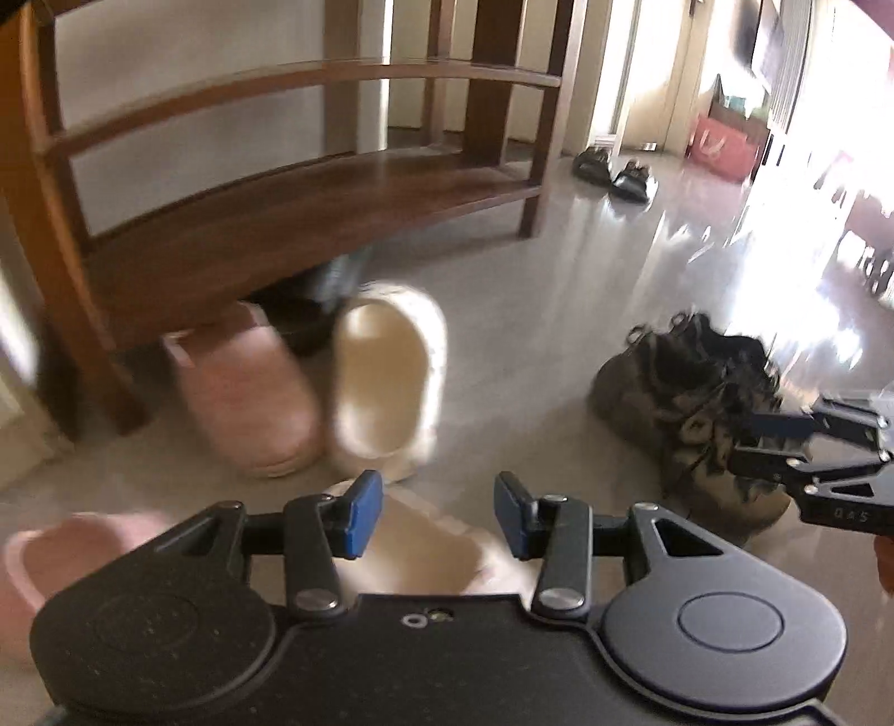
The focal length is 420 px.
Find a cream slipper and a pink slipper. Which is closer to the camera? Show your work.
Cream slipper: pixel (391, 380), depth ≈ 37.0 cm
Pink slipper: pixel (246, 397), depth ≈ 33.0 cm
Depths: 33.0 < 37.0
Closer: pink slipper
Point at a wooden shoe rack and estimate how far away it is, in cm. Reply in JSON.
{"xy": [313, 190], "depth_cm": 52.3}
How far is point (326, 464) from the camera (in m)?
0.338
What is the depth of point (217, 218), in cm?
46.0
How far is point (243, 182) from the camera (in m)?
0.603
